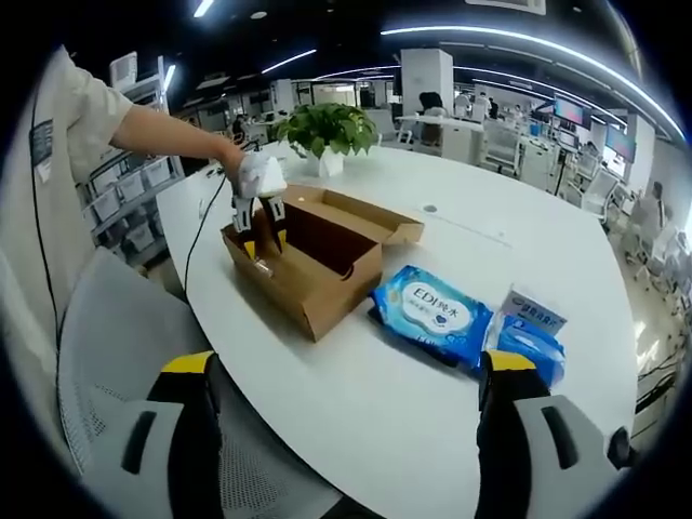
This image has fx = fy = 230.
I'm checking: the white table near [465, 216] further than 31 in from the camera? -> no
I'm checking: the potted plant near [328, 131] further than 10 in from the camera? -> yes
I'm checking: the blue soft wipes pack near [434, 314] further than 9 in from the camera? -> yes
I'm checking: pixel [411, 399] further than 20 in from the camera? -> no
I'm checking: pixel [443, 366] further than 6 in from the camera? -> yes
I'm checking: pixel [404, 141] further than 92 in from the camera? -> yes
